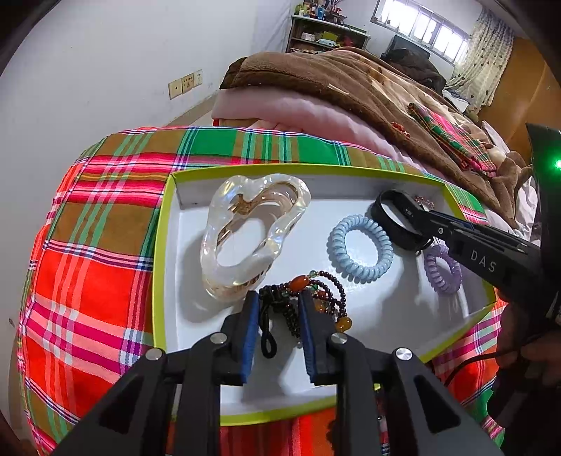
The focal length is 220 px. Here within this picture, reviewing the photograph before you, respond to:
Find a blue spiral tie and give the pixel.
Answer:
(361, 274)

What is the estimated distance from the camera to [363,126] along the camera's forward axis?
0.32m

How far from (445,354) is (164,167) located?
30.8 cm

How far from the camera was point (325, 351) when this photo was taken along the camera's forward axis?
0.243ft

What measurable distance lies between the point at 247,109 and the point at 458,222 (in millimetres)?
374

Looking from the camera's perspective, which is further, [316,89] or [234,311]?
[316,89]

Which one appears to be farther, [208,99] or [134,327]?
[208,99]

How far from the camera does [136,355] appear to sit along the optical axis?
9.8 cm

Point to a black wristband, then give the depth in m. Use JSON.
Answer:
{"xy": [382, 214], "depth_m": 0.166}

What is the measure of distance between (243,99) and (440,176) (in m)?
0.42

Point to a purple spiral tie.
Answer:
(442, 284)

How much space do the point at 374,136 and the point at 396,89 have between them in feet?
1.65

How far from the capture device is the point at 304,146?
208 millimetres

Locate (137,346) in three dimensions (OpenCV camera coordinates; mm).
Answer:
(-87, 66, 102)

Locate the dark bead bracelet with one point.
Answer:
(326, 281)

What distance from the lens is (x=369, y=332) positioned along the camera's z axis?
12.8 cm

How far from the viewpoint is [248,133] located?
8.27 inches

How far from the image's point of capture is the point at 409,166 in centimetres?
23.8

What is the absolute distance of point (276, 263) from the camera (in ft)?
0.47

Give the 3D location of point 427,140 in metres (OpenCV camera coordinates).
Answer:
(0.377, -0.252, 0.401)

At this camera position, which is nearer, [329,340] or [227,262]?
[329,340]
